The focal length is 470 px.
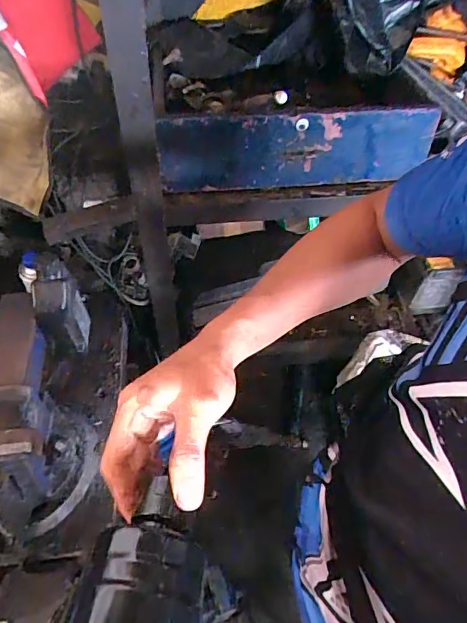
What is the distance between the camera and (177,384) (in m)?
0.352

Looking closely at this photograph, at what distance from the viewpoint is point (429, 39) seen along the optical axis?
1.041 meters

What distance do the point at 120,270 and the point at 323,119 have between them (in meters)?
0.557

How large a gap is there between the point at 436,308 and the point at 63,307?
107.0cm

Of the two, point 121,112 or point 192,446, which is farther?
point 121,112

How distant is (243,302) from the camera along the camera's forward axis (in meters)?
0.427

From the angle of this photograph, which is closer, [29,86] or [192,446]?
[192,446]

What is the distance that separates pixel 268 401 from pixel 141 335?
0.552 m

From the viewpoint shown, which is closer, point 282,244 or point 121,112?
point 121,112

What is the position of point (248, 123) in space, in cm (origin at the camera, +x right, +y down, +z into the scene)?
(2.6, -32.2, 78.6)

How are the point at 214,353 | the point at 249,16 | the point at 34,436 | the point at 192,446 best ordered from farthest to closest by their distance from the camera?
the point at 249,16 → the point at 34,436 → the point at 214,353 → the point at 192,446

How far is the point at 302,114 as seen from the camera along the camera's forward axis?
0.791 meters

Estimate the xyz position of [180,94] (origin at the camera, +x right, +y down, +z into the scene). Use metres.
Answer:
(-0.104, -0.426, 0.903)

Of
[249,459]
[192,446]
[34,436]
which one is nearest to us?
[192,446]

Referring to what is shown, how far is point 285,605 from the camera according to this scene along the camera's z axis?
4.211 ft

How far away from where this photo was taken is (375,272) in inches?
19.35

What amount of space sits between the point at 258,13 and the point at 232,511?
1363mm

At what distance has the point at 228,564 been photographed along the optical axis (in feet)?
4.291

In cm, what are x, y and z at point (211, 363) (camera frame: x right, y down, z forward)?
(-1.7, 4.0, 37.3)

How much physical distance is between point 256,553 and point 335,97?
1.198 meters

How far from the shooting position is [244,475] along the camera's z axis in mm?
1505

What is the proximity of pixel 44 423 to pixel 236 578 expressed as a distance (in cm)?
74.9

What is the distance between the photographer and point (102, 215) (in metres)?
0.827
